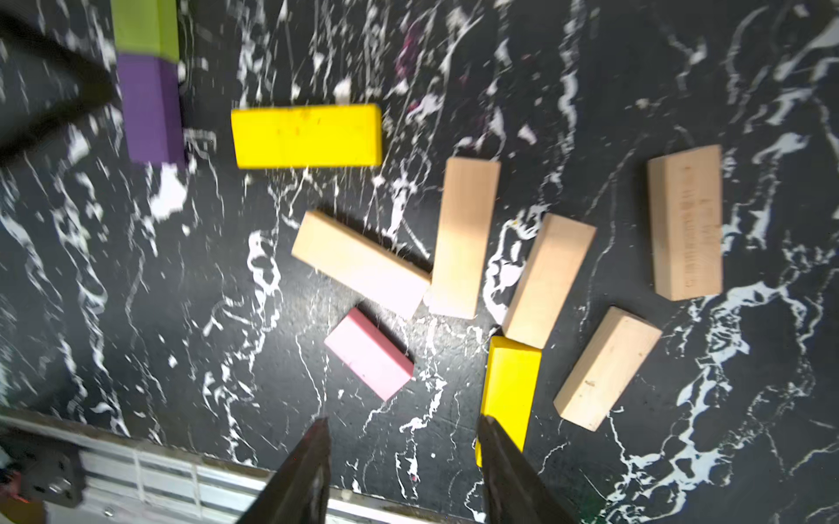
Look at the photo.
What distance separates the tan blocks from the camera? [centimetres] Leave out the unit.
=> 17.4
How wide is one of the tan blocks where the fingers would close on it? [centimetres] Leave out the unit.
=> 3.0
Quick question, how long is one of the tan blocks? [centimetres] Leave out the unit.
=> 8.9
